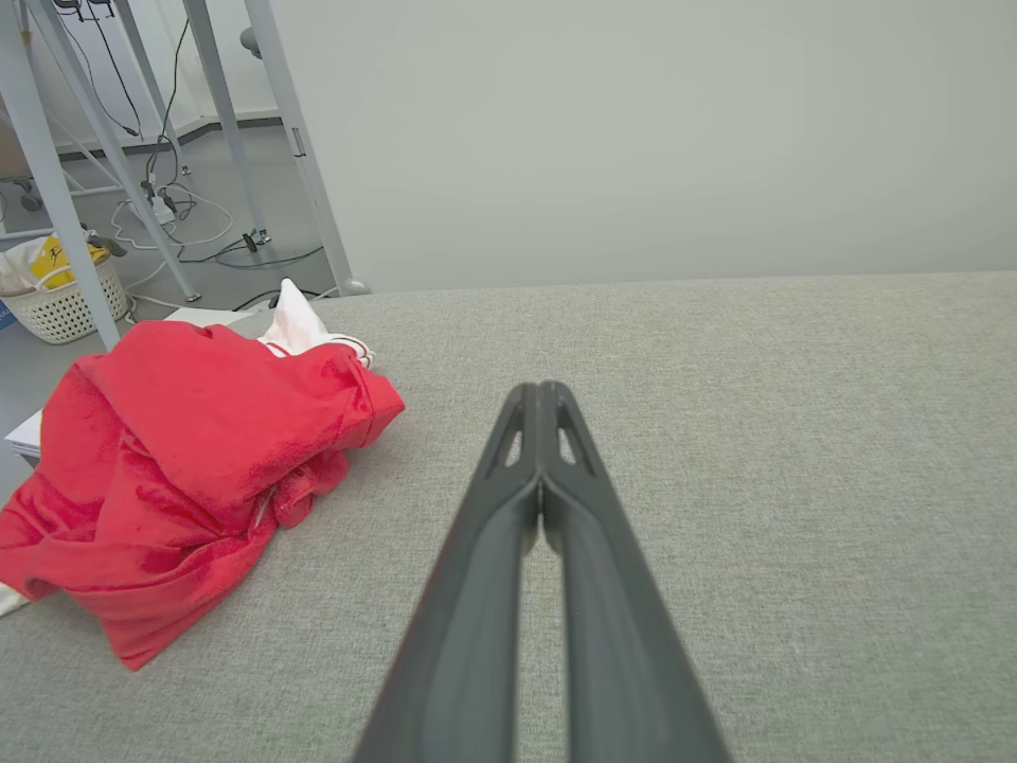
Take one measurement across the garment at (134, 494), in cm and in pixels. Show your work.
Actual size ≈ 23.3 cm
Edge pixels: (28, 603), (314, 313)
Apparent size = √((314 - 28)² + (603 - 313)²) = 407 px
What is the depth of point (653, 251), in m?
0.676
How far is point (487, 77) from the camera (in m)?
0.569
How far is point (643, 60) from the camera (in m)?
0.541
